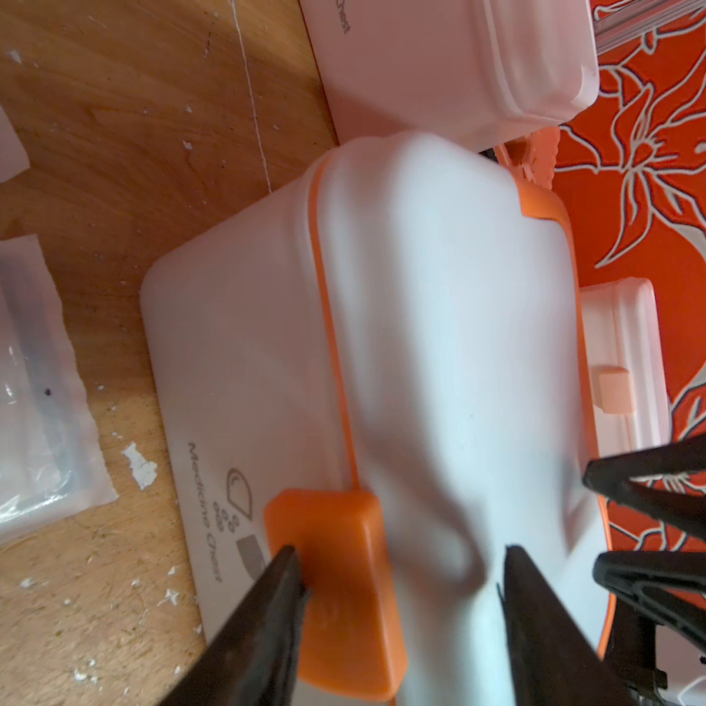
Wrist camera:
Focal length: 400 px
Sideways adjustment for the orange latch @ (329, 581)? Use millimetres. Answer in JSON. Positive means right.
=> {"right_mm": -18}
